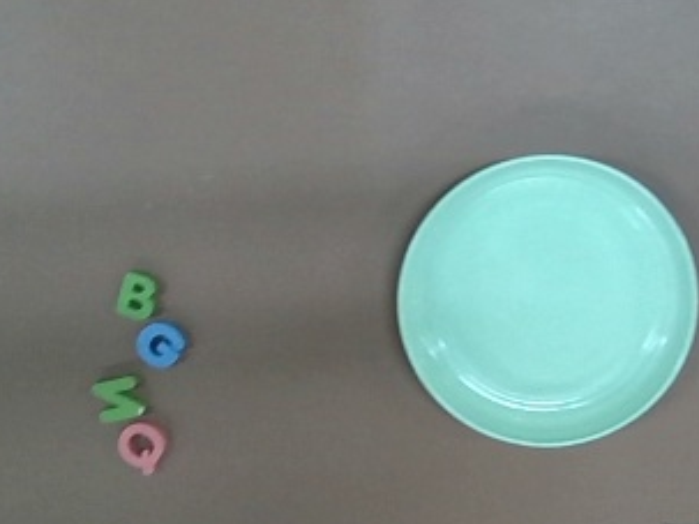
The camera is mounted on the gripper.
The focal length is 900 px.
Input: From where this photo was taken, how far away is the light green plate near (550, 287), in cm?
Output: I'd say 61 cm.
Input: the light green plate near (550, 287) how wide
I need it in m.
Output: I'd put it at 0.20 m.
